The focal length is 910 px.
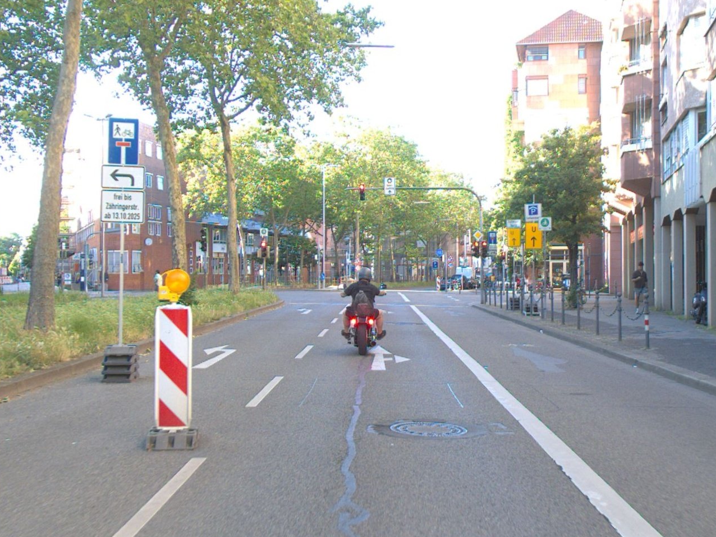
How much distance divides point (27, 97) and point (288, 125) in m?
12.3

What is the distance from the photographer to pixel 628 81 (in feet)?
118

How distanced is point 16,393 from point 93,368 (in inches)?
116

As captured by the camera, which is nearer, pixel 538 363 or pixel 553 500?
pixel 553 500

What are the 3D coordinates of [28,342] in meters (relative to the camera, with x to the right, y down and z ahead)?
(-5.63, 1.22, 16.06)

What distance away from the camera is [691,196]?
1003 inches

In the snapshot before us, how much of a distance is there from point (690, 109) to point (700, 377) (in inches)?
639

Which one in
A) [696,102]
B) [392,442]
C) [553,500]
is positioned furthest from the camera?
[696,102]

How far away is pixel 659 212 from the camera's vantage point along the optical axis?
34385mm

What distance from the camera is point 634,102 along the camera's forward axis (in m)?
35.6

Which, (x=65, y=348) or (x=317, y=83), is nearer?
(x=65, y=348)

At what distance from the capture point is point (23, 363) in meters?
13.2

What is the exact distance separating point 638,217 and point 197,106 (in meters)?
21.7

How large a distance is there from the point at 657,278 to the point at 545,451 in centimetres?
2823

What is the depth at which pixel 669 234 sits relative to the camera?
3380 centimetres

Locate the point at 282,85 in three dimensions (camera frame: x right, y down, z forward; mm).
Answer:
(-3153, -7370, 38580)

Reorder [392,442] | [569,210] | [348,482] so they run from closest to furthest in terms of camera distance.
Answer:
[348,482], [392,442], [569,210]

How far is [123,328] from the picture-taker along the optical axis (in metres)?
18.3

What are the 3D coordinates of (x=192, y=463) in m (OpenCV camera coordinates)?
(-1.39, 1.57, 7.80)

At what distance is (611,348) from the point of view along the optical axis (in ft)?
60.0

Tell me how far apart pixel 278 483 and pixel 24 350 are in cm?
938

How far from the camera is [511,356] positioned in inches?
693
